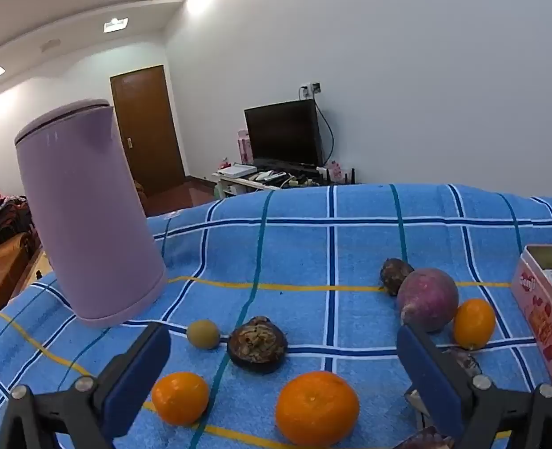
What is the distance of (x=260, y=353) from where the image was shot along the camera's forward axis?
172mm

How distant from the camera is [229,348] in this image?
181 mm

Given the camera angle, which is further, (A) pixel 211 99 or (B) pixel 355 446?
(A) pixel 211 99

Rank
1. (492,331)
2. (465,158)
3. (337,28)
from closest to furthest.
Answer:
(492,331), (465,158), (337,28)

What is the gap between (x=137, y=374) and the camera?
2.82 inches

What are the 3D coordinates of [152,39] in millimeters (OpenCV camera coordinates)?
(-2015, -3068, 3355)

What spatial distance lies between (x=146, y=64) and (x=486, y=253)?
4.748m

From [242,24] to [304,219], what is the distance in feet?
8.034

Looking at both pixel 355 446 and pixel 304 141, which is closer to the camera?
pixel 355 446

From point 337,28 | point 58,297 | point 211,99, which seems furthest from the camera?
point 211,99

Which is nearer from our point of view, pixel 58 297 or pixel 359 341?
pixel 359 341

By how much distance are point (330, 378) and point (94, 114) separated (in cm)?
28.3

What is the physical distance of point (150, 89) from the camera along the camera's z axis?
11.822ft

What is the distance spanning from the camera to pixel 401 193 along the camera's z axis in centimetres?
29.8

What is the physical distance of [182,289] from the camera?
0.280 m

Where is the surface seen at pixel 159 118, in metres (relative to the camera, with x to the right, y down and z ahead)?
(-1.844, -1.720, 3.830)

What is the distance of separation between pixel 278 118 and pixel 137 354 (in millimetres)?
1930

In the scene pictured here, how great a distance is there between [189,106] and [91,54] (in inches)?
79.73

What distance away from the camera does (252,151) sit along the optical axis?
223.3 centimetres

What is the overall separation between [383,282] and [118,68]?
4674 millimetres

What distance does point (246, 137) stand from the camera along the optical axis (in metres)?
2.340

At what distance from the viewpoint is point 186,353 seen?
7.79 inches

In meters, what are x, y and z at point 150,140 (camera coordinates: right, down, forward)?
(-1.980, -1.347, 3.834)
